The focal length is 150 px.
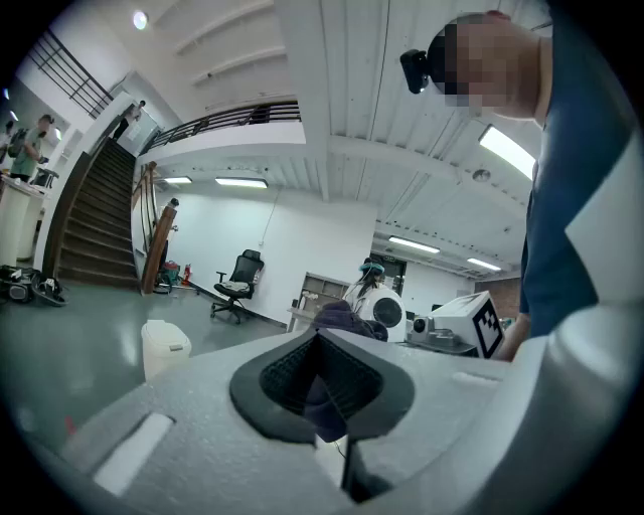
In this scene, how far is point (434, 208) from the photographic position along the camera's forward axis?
90.00 inches

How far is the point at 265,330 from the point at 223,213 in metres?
2.55

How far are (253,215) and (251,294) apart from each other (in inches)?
61.45

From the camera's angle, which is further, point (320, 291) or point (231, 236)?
point (231, 236)

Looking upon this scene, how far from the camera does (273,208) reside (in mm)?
2849

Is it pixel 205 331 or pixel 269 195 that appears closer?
pixel 205 331

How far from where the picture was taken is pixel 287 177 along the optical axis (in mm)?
2630

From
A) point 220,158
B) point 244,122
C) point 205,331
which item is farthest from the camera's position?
point 220,158

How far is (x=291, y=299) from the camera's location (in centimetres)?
248.0

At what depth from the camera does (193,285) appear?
2664 millimetres

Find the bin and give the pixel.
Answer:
(165, 347)

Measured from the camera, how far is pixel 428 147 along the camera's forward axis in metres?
1.32

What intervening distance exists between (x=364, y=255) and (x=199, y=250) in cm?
339.6

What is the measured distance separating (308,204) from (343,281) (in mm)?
1553

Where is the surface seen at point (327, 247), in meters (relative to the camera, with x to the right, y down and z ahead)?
(0.129, -0.124, 2.603)

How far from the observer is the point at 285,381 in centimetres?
8.9

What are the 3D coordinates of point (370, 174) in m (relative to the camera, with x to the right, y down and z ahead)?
(0.758, -1.208, 2.056)

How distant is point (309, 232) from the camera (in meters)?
2.68
